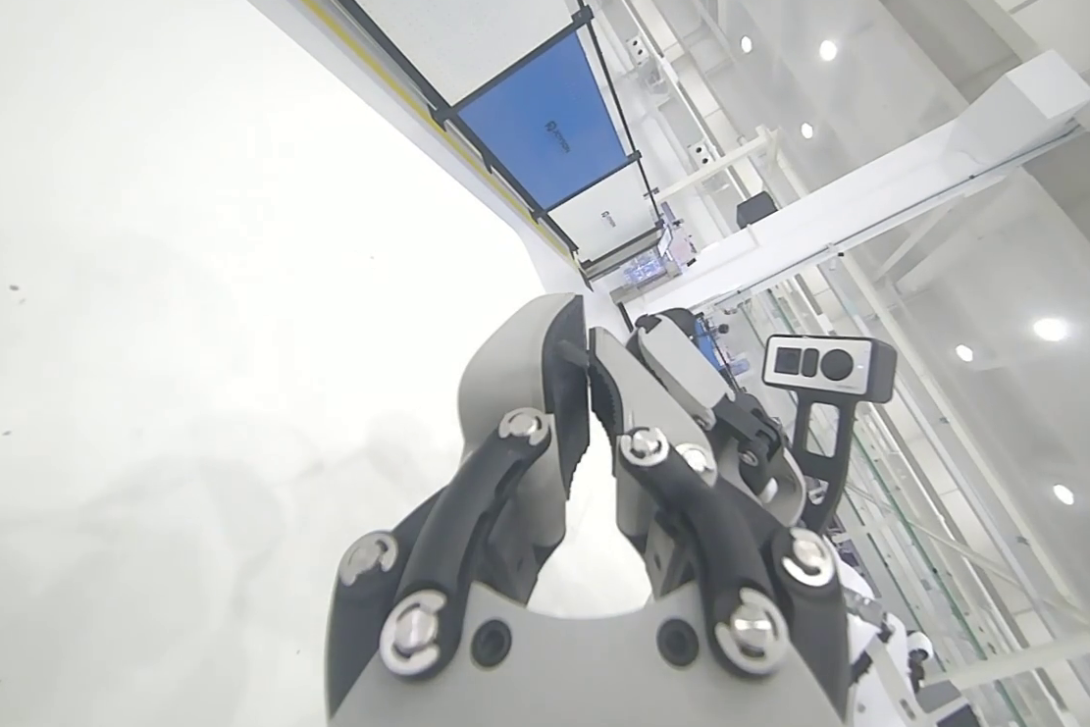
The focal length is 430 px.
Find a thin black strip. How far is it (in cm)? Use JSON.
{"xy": [577, 20], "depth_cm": 179.5}
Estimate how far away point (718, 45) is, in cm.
485.9
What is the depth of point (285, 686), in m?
0.160
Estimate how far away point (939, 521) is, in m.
4.392
